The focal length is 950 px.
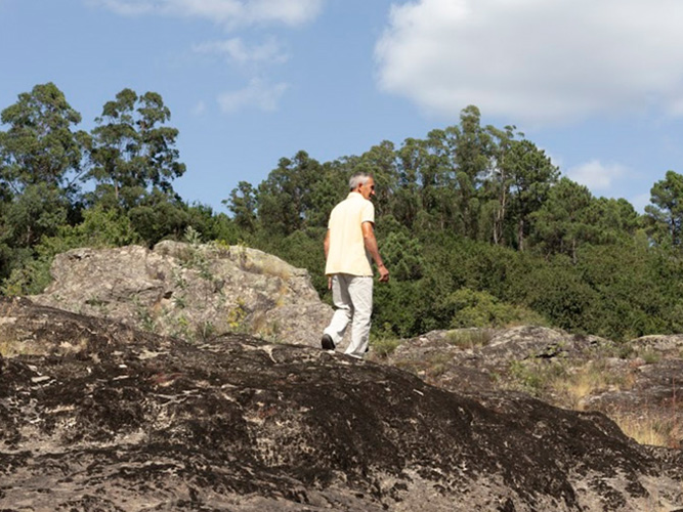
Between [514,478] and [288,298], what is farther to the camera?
[288,298]

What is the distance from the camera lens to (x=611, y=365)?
18.0 meters

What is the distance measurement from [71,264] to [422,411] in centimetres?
1522

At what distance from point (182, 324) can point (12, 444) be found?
276 inches

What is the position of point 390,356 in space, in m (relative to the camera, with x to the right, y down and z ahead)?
(1.07, 2.19, 20.53)

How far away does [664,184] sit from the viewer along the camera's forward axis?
2711 inches

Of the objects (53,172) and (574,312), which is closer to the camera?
(574,312)

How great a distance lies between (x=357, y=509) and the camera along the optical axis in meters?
4.45

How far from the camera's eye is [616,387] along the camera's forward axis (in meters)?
15.8

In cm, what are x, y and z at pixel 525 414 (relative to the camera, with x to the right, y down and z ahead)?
(126, 108, 640)

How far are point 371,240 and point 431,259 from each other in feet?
117

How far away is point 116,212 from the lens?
42.3 metres

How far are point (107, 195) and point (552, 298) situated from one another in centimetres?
2228

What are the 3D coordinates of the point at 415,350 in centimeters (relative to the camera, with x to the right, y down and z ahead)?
(162, 208, 2079)

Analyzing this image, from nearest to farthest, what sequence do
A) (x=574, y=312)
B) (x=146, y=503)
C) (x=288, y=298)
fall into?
(x=146, y=503)
(x=288, y=298)
(x=574, y=312)

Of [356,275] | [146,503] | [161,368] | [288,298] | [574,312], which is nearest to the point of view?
[146,503]

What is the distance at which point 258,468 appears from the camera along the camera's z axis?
454 centimetres

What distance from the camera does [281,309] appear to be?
19020mm

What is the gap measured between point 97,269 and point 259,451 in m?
15.0

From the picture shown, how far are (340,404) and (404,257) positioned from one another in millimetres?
37612

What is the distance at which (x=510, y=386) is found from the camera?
16.0 metres

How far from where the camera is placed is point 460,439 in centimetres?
545
